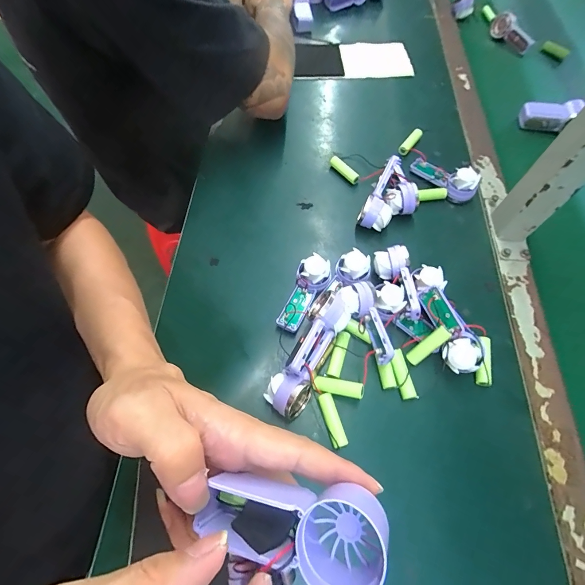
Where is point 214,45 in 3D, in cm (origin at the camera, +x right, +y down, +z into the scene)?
(-9.0, -28.7, 38.0)

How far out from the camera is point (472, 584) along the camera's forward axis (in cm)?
27.5

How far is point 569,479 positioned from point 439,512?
127 mm

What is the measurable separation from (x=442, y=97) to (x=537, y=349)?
18.36 inches

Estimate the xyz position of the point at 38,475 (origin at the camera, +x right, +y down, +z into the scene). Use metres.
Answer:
(-0.196, 0.141, 0.253)

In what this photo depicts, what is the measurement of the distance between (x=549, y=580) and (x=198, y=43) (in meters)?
0.628

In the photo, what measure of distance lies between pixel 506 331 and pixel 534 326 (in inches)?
1.28

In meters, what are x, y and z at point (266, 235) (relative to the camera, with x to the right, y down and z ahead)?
(-0.036, -0.077, 0.441)

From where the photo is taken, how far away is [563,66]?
67.0cm

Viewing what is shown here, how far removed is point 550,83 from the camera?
0.727 m

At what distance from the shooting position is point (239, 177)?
492 mm

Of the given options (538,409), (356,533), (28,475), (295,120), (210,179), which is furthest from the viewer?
(295,120)

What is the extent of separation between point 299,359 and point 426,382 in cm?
14.2

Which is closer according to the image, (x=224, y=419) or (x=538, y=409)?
(x=224, y=419)

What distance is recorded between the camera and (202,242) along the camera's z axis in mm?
426

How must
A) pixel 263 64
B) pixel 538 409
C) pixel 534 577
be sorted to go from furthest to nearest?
pixel 263 64 → pixel 538 409 → pixel 534 577

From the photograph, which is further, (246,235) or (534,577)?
(246,235)

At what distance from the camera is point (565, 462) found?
0.313 m

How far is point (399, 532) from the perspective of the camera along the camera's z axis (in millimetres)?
290

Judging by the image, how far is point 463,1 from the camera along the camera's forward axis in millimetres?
698

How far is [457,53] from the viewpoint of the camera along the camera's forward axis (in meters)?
0.638

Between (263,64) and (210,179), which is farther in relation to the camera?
(210,179)

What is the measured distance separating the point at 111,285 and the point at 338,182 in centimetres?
33.5
